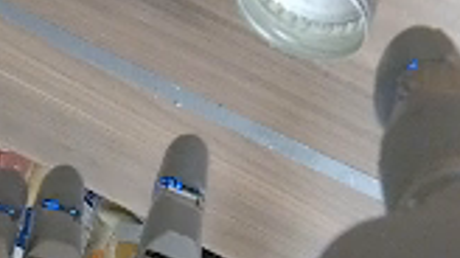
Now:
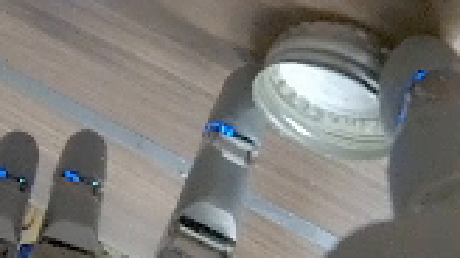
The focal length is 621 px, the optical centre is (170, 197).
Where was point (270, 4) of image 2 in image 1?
out of view
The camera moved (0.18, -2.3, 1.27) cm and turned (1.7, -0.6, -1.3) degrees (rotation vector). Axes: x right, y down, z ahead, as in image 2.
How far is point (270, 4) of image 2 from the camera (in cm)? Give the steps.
In image 1: out of view, so can't triangulate
Estimated depth ~ 15.4 cm
